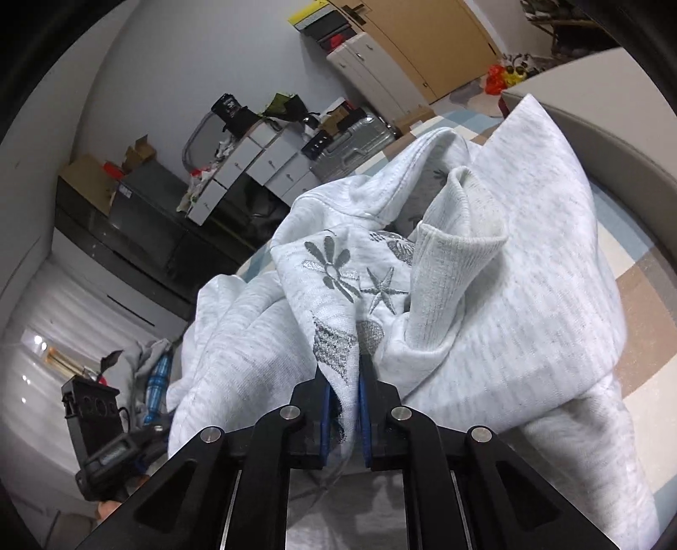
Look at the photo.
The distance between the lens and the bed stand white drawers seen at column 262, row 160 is four feet.
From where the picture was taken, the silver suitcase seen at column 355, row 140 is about four feet away.
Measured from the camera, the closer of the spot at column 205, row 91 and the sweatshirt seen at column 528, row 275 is the sweatshirt seen at column 528, row 275.
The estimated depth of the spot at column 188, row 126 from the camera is five feet.
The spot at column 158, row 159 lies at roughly five feet from the camera.
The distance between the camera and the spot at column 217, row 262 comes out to six feet.
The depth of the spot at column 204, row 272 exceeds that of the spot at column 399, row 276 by six feet.
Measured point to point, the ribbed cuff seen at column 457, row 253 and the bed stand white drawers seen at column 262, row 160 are five feet apart.
